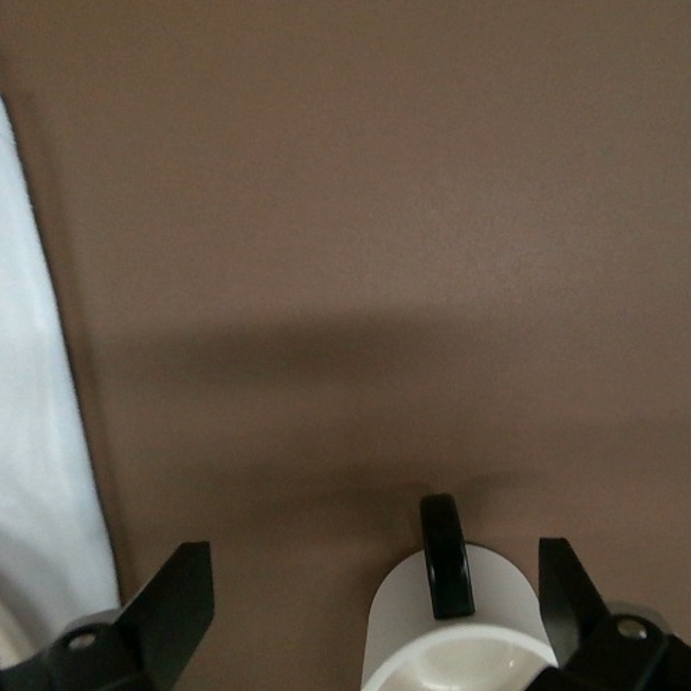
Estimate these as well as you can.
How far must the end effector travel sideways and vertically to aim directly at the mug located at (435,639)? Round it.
Translate 1 inch to the right and 2 inches down.

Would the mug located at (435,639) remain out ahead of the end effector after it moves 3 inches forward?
No.

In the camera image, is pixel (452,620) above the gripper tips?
No.

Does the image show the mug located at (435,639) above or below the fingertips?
The mug located at (435,639) appears below the fingertips in the image.

